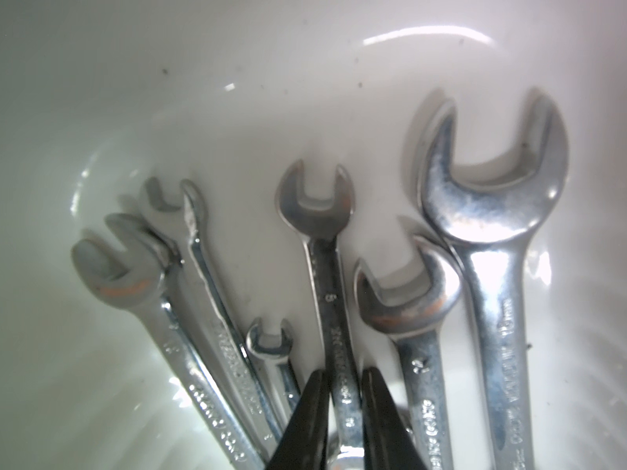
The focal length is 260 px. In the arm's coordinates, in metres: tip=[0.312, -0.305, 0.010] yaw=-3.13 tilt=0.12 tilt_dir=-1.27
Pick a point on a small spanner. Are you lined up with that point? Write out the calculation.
Small spanner: pixel (410, 322)
Spot straight below the gripper: (348, 380)
Gap right in the picture ≈ 0.018 m
Gap up in the picture ≈ 0.033 m
Picture right, in the arm's axes = (cos(yaw), sin(yaw)) = (cos(-3.13), sin(-3.13)) = (-1.000, -0.012)
Picture up, in the arm's axes = (-sin(yaw), cos(yaw)) = (0.012, -1.000)
Move = gap right * picture right + gap up * picture up = 0.018 * (-1.000, -0.012) + 0.033 * (0.012, -1.000) = (-0.018, -0.033) m
Goal = tip + move = (0.312, -0.305) + (-0.018, -0.033) = (0.294, -0.338) m
Distance to move = sqrt((-0.018)^2 + (-0.033)^2) = 0.038 m
Lined up (within 0.02 m)? 0.038 >= 0.02, so no
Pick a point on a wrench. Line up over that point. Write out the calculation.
Wrench: pixel (486, 219)
Spot straight below the gripper: (348, 380)
Gap right in the picture ≈ 0.035 m
Gap up in the picture ≈ 0.061 m
Picture right, in the arm's axes = (cos(yaw), sin(yaw)) = (cos(-3.13), sin(-3.13)) = (-1.000, -0.012)
Picture up, in the arm's axes = (-sin(yaw), cos(yaw)) = (0.012, -1.000)
Move = gap right * picture right + gap up * picture up = 0.035 * (-1.000, -0.012) + 0.061 * (0.012, -1.000) = (-0.034, -0.061) m
Goal = tip + move = (0.312, -0.305) + (-0.034, -0.061) = (0.278, -0.366) m
Distance to move = sqrt((-0.034)^2 + (-0.061)^2) = 0.070 m
Lined up to begin with (within 0.02 m)? 0.070 >= 0.02, so no
